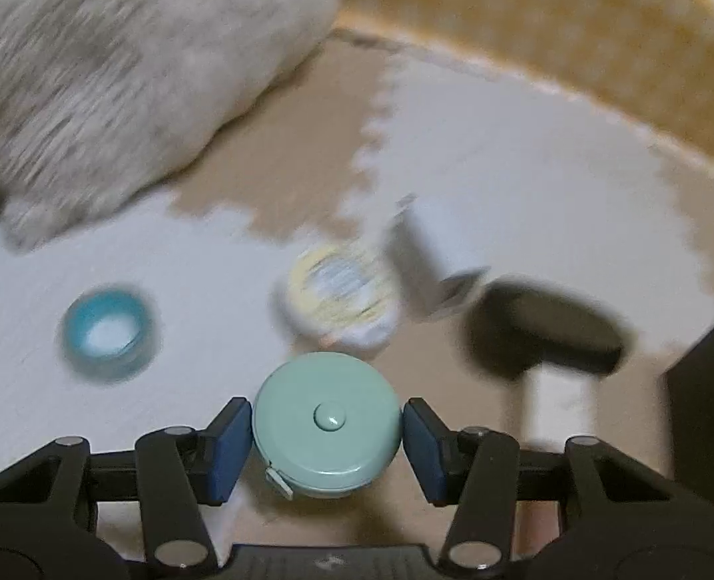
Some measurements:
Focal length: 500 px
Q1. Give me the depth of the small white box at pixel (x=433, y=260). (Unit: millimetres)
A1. About 225 mm.

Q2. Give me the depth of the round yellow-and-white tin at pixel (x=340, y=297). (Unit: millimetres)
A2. About 219 mm.

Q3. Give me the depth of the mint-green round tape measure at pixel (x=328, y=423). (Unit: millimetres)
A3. About 138 mm.

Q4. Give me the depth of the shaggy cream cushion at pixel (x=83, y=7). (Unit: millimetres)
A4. About 170 mm.

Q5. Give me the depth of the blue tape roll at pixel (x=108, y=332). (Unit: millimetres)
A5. About 195 mm.

